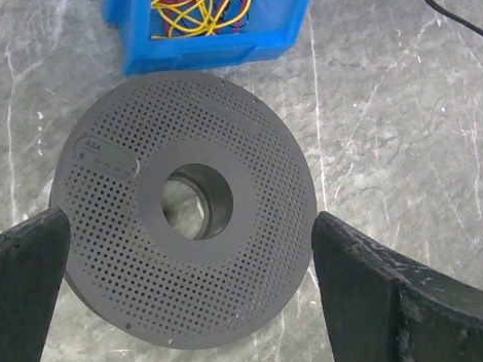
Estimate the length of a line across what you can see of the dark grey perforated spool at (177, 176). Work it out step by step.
Real span ≈ 19.5 cm
Edges: (156, 74), (214, 346)
Span in the image = √((214 − 156)² + (346 − 74)²) = 278 px
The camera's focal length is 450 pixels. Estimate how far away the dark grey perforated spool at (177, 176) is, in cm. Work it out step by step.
Depth = focal length × real span / span in the image = 450 × 19.5 / 278 = 31.6 cm
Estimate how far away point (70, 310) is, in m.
0.331
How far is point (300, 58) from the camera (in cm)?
46.9
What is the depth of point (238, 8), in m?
0.432
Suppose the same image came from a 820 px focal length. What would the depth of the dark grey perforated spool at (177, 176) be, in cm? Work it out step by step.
Depth = focal length × real span / span in the image = 820 × 19.5 / 278 = 57.5 cm
